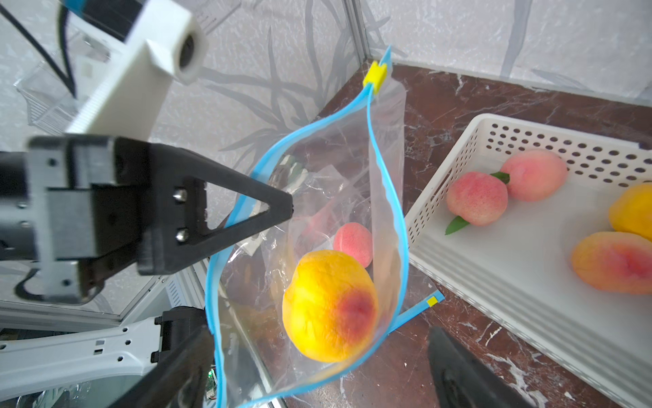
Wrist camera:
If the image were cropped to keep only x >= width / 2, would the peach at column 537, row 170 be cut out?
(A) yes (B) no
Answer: (B)
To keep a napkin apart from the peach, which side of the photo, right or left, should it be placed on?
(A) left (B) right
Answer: (A)
